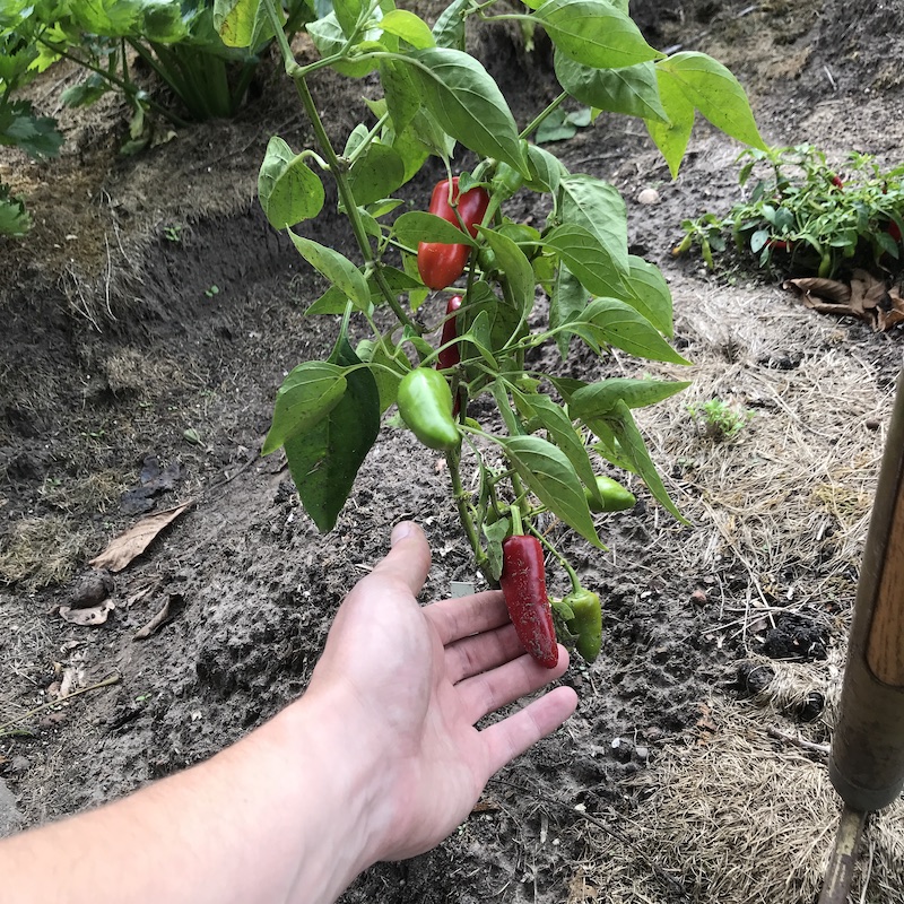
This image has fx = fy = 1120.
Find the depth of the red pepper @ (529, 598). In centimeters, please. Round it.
The depth is 68 cm.
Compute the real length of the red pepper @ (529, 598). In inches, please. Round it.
I'd say 3 in.
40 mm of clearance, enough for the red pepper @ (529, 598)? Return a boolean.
True
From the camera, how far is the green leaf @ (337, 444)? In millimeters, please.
It's about 593 mm away.
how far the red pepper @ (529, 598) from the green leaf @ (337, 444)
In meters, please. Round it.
0.16 m
